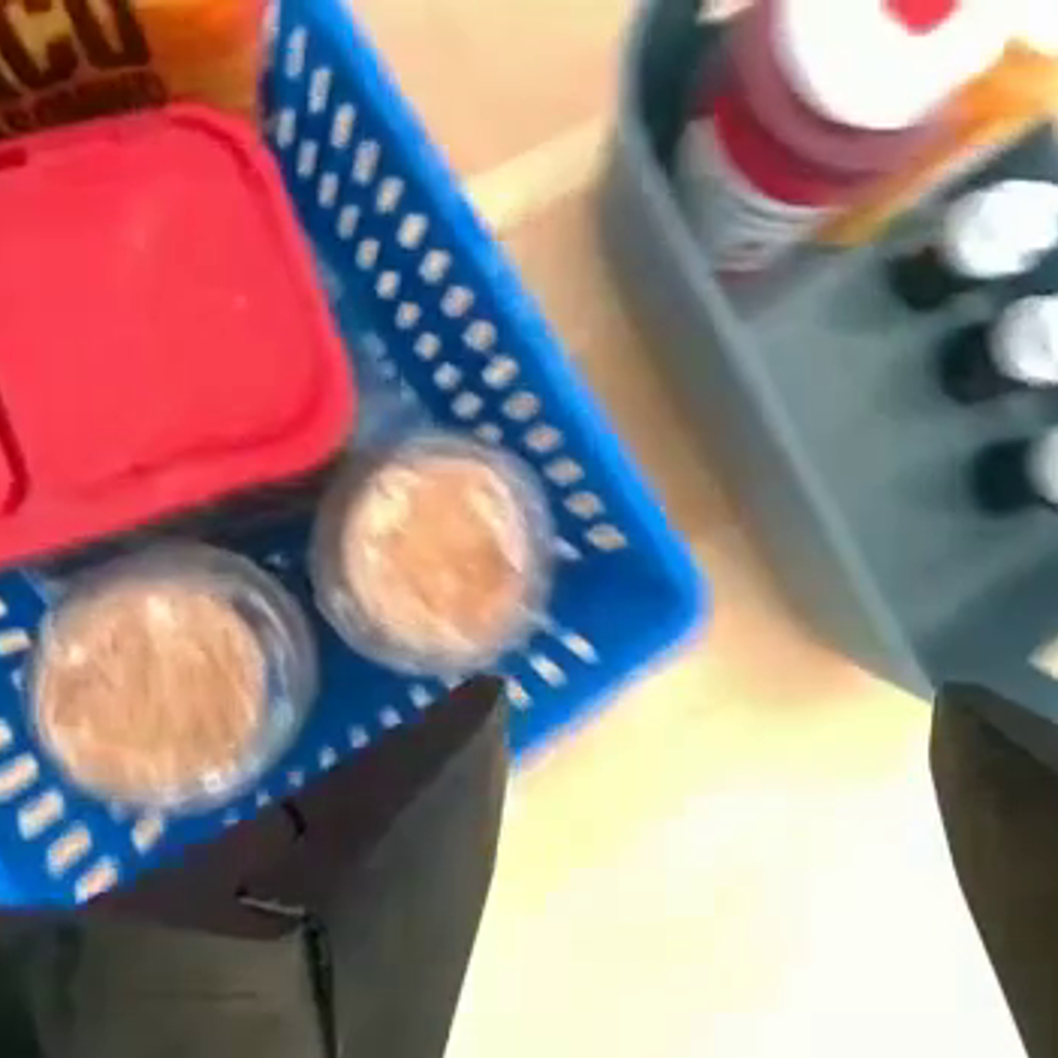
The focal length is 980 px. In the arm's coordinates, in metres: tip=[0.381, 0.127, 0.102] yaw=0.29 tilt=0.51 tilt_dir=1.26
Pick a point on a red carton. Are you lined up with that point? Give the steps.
Red carton: at (19, 327)
Spot straight below the gripper: (597, 689)
Gap right in the picture ≈ -0.077 m
Gap up in the picture ≈ 0.046 m
Picture right, in the arm's axes = (cos(yaw), sin(yaw)) = (cos(0.29), sin(0.29)) = (0.958, 0.286)
Picture up, in the arm's axes = (-sin(yaw), cos(yaw)) = (-0.286, 0.958)
Move = gap right × picture right + gap up × picture up = -0.077 × (0.958, 0.286) + 0.046 × (-0.286, 0.958) = (-0.087, 0.022) m
Target = tip + move = (0.381, 0.127) + (-0.087, 0.022) = (0.294, 0.149) m
Distance to move = √((-0.087)² + 0.022²) = 0.090 m
Lined up (within 0.02 m)? 0.090 ≥ 0.02, so no
